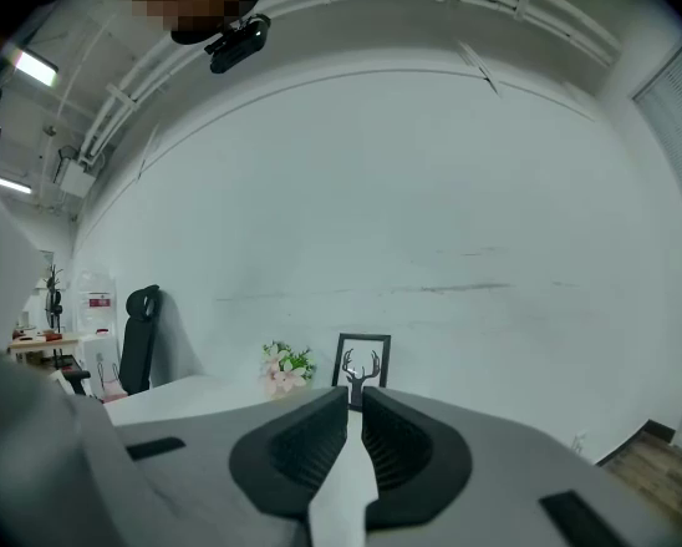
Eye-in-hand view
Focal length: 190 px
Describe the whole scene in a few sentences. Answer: A gripper with two dark fingers points toward a white surface, where a dark-framed picture of a stag and some pink and white flowers with green leaves stand in front of a large, scuffed white wall. To the left are a black chair, a large clear water bottle and a table in the background. Pipes and lit ceiling lights are visible overhead, and part of a wooden floor shows at the lower right.
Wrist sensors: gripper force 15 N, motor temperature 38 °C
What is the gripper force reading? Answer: 15 N
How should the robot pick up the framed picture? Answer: Grip it gently by the frame's edge.
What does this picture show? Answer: A gripper's view of a framed stag picture and a bunch of flowers on a white surface in front of a big white wall.
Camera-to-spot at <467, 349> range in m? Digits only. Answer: 0.450
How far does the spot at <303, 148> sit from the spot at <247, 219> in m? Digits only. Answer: 0.357
